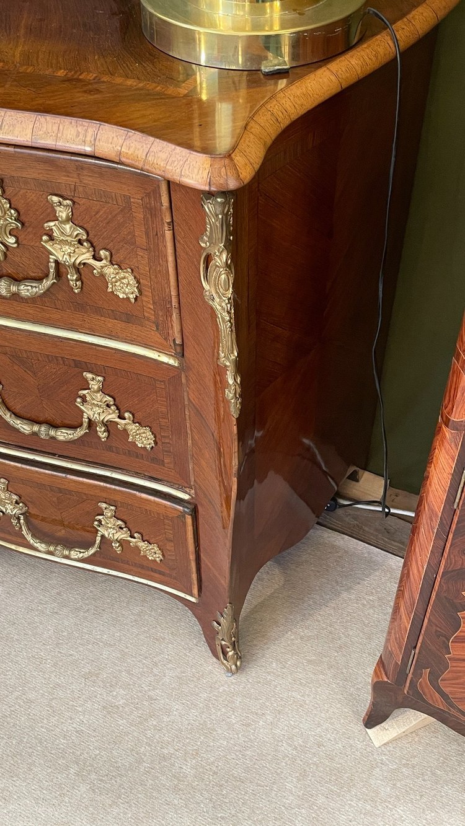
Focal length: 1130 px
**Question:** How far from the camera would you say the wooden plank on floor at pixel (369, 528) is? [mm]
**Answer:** 2205 millimetres

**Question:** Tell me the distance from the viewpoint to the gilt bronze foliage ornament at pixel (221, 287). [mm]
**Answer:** 1472 millimetres

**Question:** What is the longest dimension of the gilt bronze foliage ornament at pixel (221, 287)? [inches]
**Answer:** 11.4 inches

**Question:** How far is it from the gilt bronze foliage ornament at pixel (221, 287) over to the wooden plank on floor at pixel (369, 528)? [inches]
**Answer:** 34.5 inches

